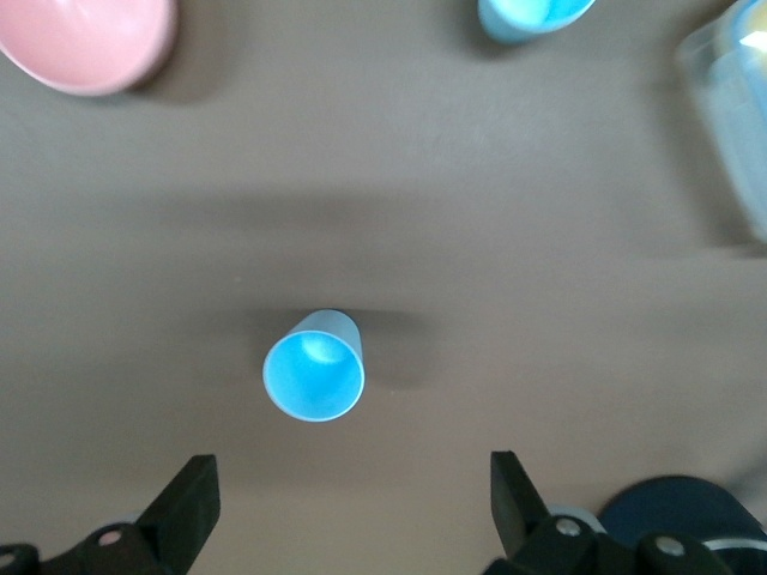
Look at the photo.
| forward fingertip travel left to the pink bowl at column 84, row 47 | 0.23m |
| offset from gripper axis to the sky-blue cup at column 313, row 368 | 0.05m left, then 0.05m down |
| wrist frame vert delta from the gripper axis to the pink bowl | 0.23m up |
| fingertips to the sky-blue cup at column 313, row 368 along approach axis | 0.27m |
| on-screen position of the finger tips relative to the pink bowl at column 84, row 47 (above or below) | below |
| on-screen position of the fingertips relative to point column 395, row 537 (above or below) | above |
